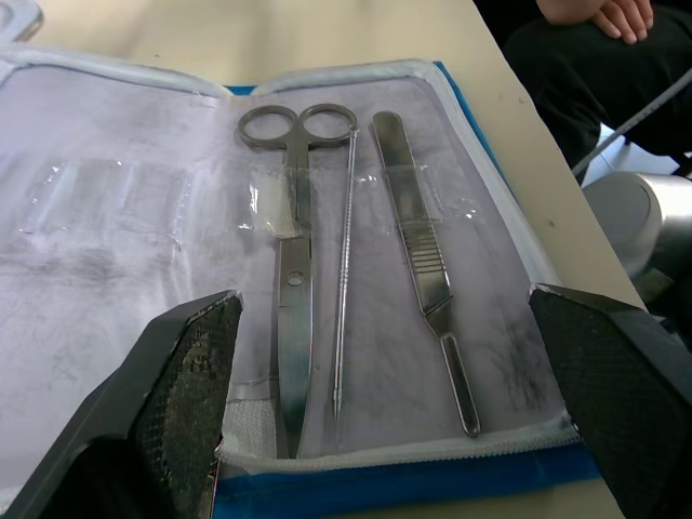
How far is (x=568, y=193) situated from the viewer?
0.138m

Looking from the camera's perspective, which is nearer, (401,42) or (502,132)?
(502,132)

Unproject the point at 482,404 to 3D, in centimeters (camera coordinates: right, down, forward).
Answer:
(2.9, 3.1, 9.0)

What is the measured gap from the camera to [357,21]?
228 mm

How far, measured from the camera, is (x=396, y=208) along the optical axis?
0.417 ft

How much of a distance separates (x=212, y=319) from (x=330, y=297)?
0.116 ft

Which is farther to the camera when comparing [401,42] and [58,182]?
[401,42]

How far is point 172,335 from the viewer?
69 millimetres

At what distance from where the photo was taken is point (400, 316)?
10.5 cm

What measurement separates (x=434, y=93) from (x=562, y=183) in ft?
0.199

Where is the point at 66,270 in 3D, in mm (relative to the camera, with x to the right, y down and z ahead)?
(-75, 4, 113)

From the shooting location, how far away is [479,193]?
0.424 ft

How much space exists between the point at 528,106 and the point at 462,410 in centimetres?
13.2

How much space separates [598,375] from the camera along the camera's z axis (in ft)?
0.240

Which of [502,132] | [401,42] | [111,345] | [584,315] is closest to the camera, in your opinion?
[584,315]

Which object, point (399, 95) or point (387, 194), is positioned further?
point (399, 95)

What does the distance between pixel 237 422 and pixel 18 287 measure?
2.80 inches

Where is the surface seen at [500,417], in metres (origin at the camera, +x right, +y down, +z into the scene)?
(0.032, 0.033, 0.088)

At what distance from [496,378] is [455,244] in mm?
39

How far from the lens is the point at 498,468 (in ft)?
0.273

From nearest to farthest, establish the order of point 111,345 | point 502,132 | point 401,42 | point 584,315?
1. point 584,315
2. point 111,345
3. point 502,132
4. point 401,42

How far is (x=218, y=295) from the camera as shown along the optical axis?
9.1cm

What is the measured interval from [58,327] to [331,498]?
3.00 inches
